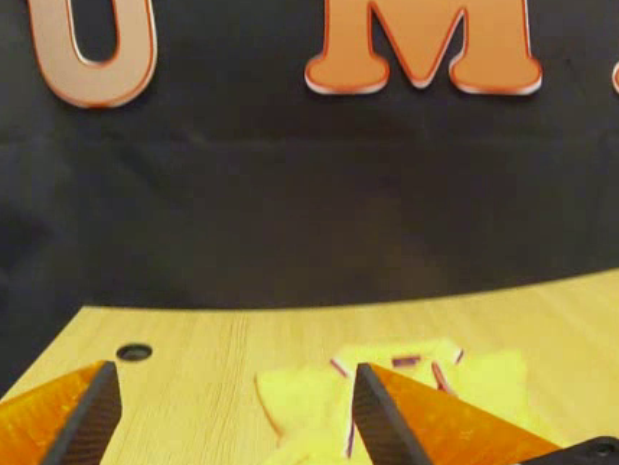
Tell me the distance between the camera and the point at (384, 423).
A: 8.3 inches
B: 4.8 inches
B

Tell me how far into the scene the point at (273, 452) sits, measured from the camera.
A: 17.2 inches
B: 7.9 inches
A

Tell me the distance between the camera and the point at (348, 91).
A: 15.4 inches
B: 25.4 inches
B

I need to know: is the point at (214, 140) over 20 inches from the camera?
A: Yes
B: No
A

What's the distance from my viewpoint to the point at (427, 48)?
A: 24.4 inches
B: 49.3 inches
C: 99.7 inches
A

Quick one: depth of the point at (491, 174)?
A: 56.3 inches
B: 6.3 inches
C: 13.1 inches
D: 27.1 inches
D

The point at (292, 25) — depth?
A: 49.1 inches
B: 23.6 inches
B

